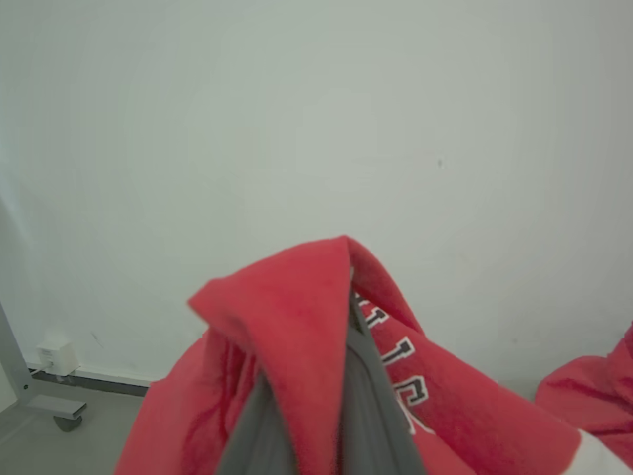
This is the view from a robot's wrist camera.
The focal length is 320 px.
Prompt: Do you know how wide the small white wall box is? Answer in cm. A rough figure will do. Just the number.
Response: 10

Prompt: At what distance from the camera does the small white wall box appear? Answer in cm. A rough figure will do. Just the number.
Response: 87

